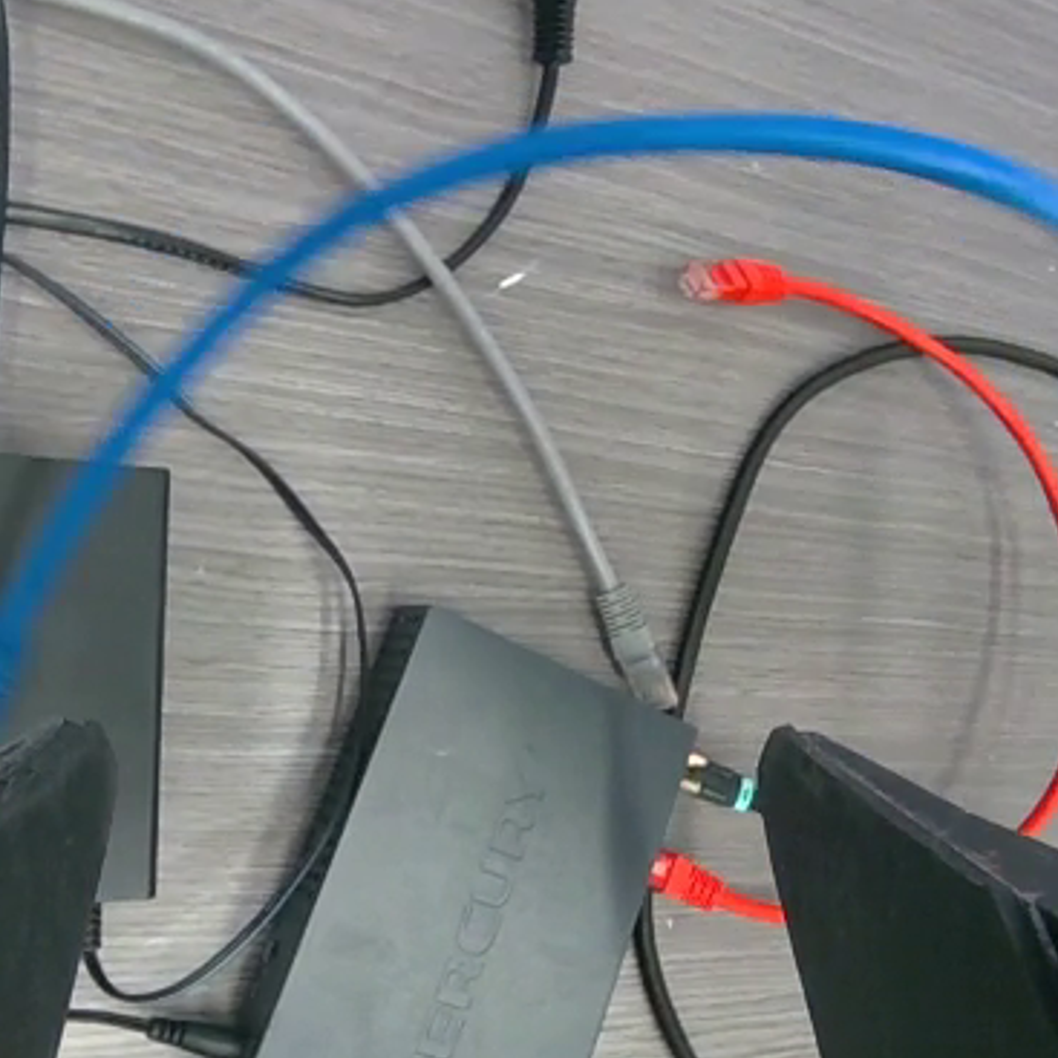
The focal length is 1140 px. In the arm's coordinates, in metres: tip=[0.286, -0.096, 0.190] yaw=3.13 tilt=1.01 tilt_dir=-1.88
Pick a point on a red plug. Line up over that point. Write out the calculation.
Red plug: at (693, 886)
Spot straight below the gripper: (167, 718)
Error right in the picture: about 0.161 m
Error up in the picture: about -0.055 m
Picture right, in the arm's axes = (cos(yaw), sin(yaw)) = (cos(3.13), sin(3.13)) = (-1.000, 0.012)
Picture up, in the arm's axes = (-sin(yaw), cos(yaw)) = (-0.012, -1.000)
Move = error right * picture right + error up * picture up = 0.161 * (-1.000, 0.012) + (-0.055) * (-0.012, -1.000) = (-0.160, 0.057) m
Target = tip + move = (0.286, -0.096) + (-0.160, 0.057) = (0.126, -0.039) m
Length of the move = sqrt((-0.160)^2 + 0.057^2) = 0.170 m
Lined up before the move (within 0.02 m)? 0.170 >= 0.02, so no
